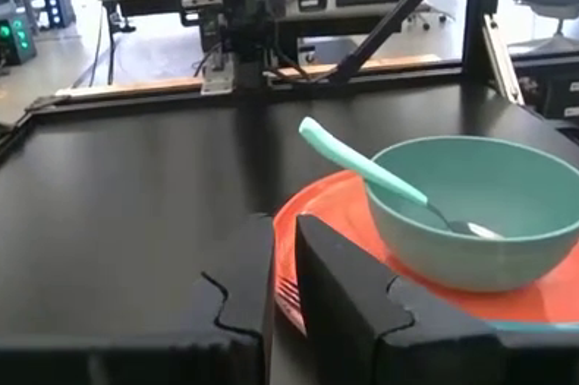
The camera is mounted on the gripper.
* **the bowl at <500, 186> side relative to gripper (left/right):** Right.
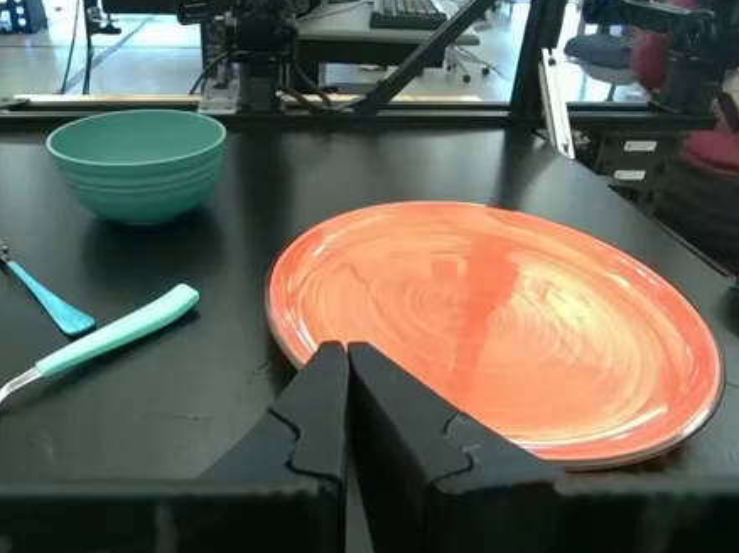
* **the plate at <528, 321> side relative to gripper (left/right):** Right.
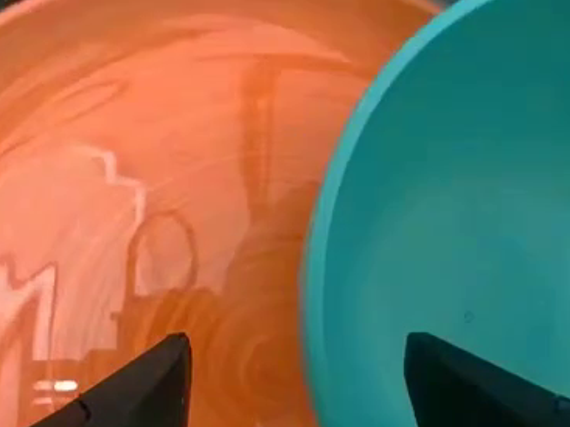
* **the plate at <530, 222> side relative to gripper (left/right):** Right.
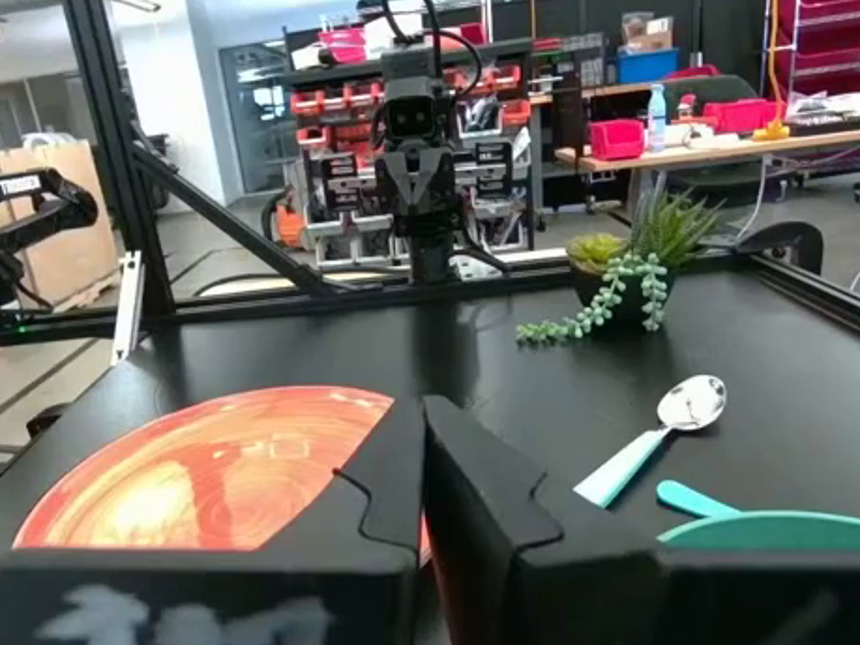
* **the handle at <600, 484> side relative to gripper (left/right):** Right.
